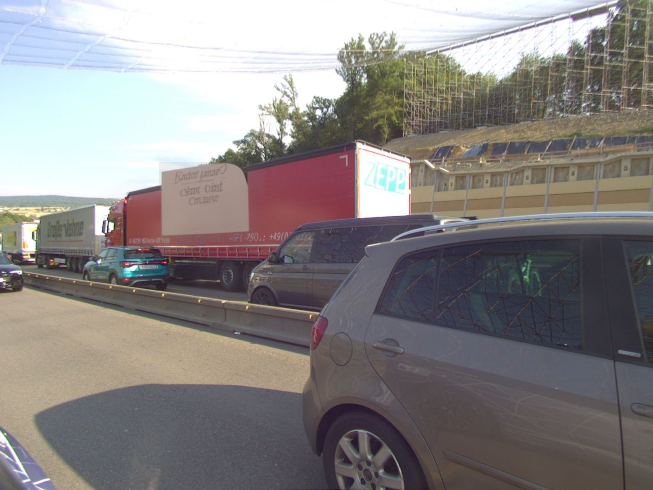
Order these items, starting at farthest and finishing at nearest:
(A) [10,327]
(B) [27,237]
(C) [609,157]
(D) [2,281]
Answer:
(C) [609,157], (B) [27,237], (D) [2,281], (A) [10,327]

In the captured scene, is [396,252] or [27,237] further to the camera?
[27,237]

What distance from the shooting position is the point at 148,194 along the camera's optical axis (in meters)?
17.5

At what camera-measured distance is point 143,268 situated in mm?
13090

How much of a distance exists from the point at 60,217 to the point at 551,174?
49.9m

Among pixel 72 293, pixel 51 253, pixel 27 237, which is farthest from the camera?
pixel 27 237

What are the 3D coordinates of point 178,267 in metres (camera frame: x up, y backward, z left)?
(-0.84, -15.64, 5.66)

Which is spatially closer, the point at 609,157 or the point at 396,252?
the point at 396,252

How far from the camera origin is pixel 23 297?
43.8 ft

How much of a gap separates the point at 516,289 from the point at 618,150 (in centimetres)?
5507

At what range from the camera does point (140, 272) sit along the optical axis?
42.7 feet

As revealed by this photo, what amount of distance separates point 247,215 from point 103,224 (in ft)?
38.3

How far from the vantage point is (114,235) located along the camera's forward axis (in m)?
20.1

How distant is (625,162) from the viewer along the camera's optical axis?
43.8 m

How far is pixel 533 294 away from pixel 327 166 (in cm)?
861

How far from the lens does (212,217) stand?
14207mm

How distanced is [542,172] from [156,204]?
47.2m

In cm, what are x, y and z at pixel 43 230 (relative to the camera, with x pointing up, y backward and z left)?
(113, -3198, 2208)

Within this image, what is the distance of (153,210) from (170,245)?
2134 mm

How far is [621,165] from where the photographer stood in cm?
4414

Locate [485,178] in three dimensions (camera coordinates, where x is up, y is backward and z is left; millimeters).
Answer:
(8574, -53503, -20978)

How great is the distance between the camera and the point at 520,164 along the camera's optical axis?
51975 mm

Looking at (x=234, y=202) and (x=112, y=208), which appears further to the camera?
(x=112, y=208)
